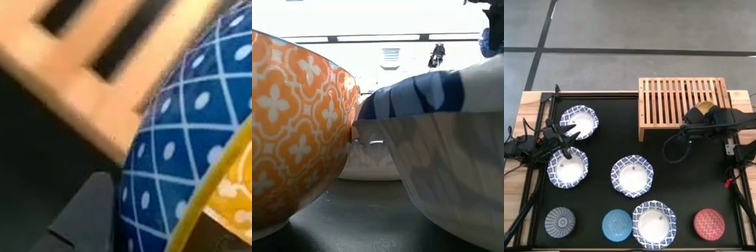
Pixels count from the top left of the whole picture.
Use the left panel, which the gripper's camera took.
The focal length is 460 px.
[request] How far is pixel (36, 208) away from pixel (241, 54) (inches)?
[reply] Around 10.9 inches, point to point.
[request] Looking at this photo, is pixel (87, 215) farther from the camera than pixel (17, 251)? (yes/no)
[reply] No.
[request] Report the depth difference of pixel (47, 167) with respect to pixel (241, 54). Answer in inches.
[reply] About 10.2 inches.
